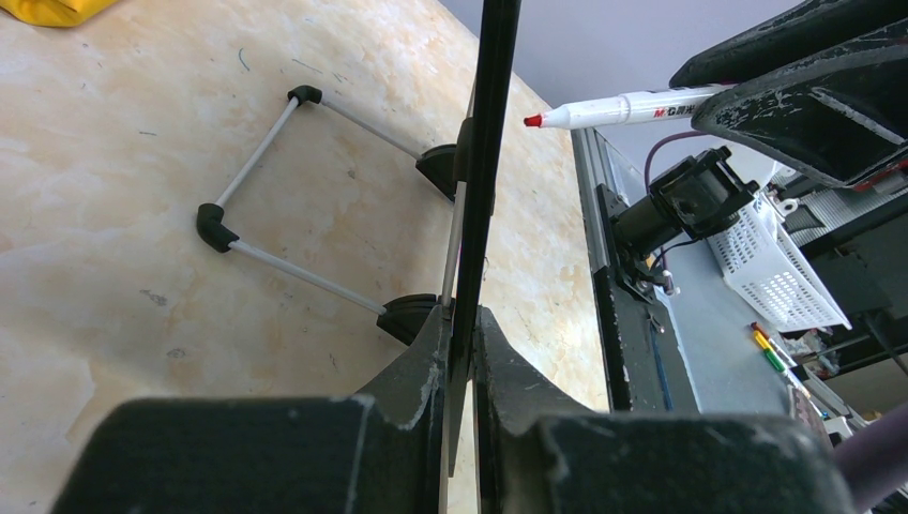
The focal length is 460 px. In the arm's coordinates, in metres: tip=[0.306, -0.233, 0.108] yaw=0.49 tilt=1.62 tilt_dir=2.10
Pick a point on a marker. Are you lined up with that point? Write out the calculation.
Marker: pixel (645, 106)
Going straight down, the gripper lands at: (328, 423)
Gap right in the image ≈ 0.020 m
Gap up in the image ≈ 0.050 m
Image right, in the arm's axes = (cos(yaw), sin(yaw)) = (cos(0.49), sin(0.49)) = (0.882, 0.471)
Image up, in the arm's axes = (-sin(yaw), cos(yaw)) = (-0.471, 0.882)
Move = gap right × image right + gap up × image up = 0.020 × (0.882, 0.471) + 0.050 × (-0.471, 0.882) = (-0.006, 0.054) m
Target = tip + move = (0.306, -0.233) + (-0.006, 0.054) = (0.300, -0.179) m
Distance to move = √((-0.006)² + 0.054²) = 0.054 m
Lined up (within 0.02 m)? 0.054 ≥ 0.02, so no
